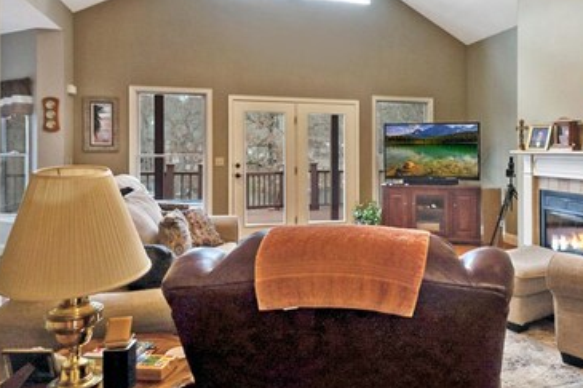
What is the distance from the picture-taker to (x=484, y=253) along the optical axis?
1.17m

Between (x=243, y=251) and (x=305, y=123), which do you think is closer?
(x=243, y=251)

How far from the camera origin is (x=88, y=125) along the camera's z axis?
21.6 feet

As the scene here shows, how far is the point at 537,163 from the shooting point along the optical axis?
15.5ft

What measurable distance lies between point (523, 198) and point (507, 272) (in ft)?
14.5

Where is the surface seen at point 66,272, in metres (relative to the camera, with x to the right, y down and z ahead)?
(-0.56, 0.19, 1.41)

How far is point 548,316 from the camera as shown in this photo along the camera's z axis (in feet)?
11.6

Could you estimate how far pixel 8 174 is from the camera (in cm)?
626

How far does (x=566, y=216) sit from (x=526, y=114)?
4.04 feet

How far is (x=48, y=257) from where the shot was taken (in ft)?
4.64

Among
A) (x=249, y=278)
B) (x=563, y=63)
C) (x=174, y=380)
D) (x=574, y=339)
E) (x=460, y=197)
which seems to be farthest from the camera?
(x=460, y=197)

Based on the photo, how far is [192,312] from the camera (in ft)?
4.10

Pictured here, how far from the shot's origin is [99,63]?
6.55 m

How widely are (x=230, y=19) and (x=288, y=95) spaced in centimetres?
126

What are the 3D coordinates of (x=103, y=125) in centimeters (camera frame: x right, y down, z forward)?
(-229, -89, 663)

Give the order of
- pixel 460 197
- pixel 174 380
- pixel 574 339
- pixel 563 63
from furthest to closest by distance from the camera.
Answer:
pixel 460 197 > pixel 563 63 > pixel 574 339 > pixel 174 380

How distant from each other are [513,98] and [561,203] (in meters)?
2.28

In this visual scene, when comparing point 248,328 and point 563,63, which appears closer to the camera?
point 248,328

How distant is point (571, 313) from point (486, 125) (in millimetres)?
4737

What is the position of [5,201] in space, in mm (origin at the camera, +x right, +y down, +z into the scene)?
(-3169, 48, 6321)

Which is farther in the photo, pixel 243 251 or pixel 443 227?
pixel 443 227

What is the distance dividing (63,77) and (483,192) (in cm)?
528

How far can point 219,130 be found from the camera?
6888 millimetres
